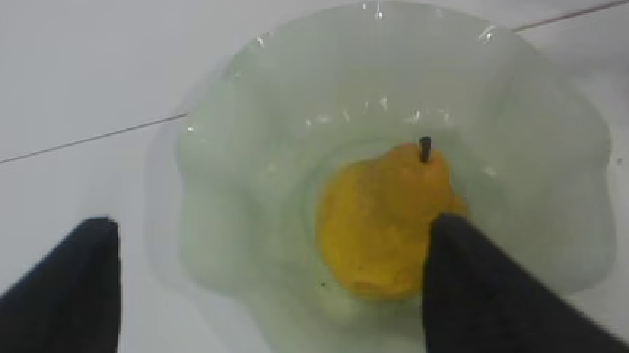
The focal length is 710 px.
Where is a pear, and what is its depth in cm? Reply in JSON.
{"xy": [381, 219], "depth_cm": 32.8}
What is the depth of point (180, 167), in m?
0.380
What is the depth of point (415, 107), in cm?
43.2
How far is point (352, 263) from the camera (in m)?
0.337
